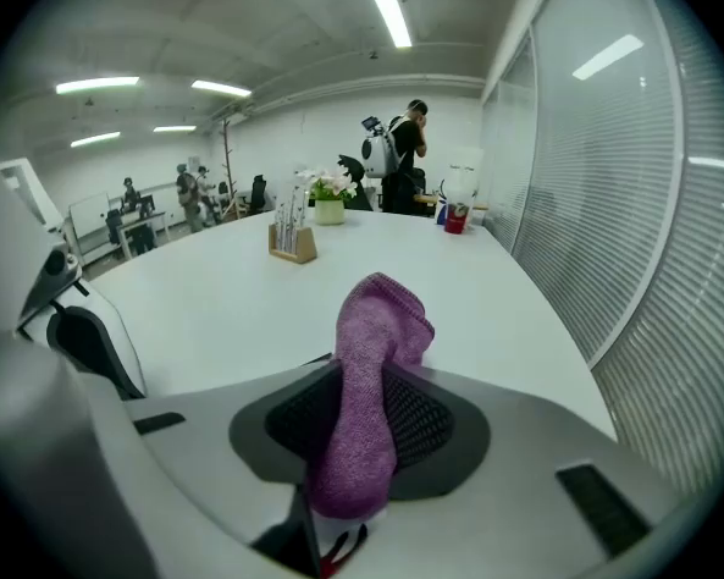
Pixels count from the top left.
Is the purple terry cloth at (377, 334) nearer than 0.2 metres to the camera or not? Yes or no?
Yes

pixel (254, 174) or pixel (309, 144) nearer to camera
Pixel (309, 144)

Does pixel (392, 105) sit beyond the 1.5 metres mark from the camera? Yes or no?
Yes

how far away is pixel (374, 193) from pixel (436, 112)
1.99 metres

